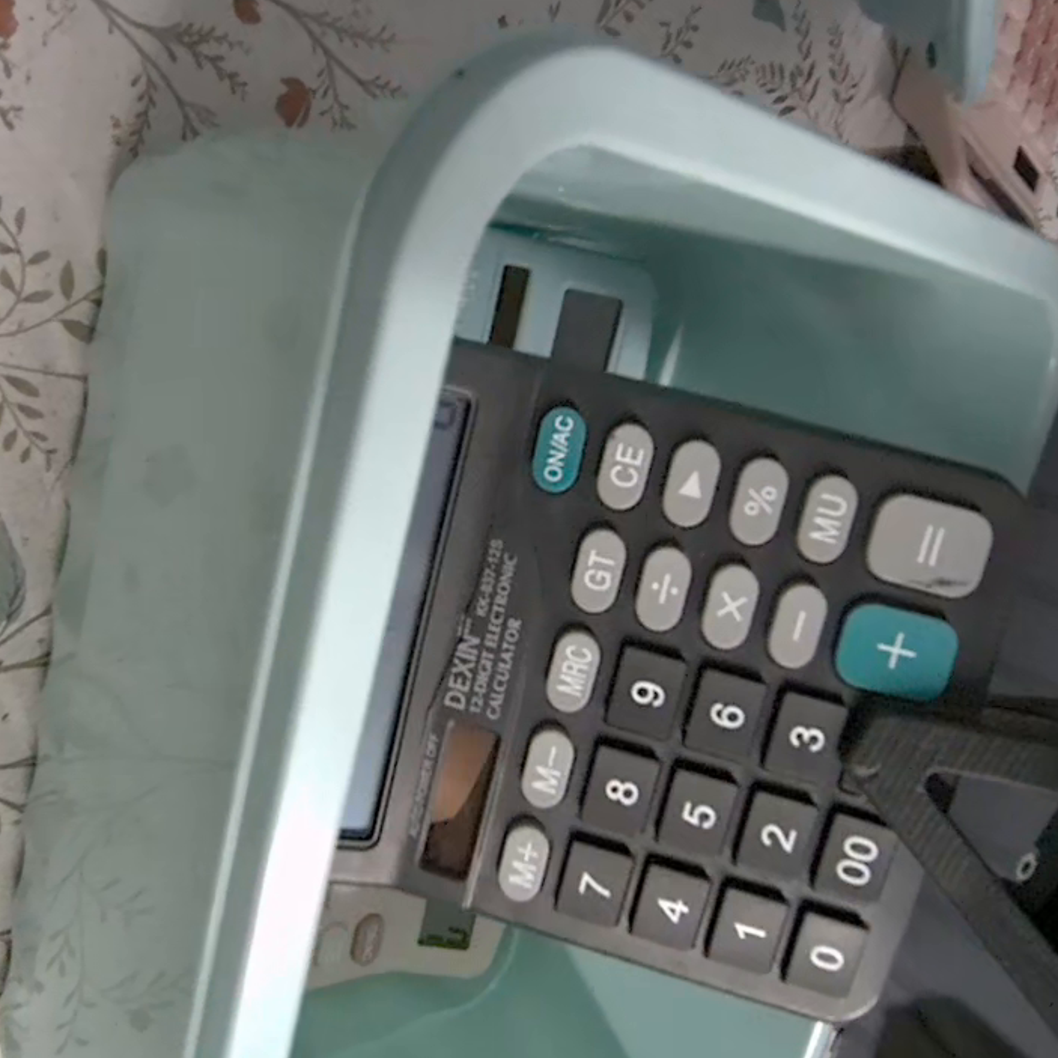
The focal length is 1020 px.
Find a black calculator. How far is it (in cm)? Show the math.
Position in the image: (690, 571)
Opposite edges: (588, 945), (752, 411)
Apparent size = √((752 − 588)² + (945 − 411)²) = 559 px
True size ≈ 11.6 cm
Distance from the camera = focal length × true size ÷ apparent size = 1020 × 11.6 ÷ 559 = 21.2 cm
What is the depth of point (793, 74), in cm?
37.8
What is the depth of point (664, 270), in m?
0.30
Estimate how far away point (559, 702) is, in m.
0.22
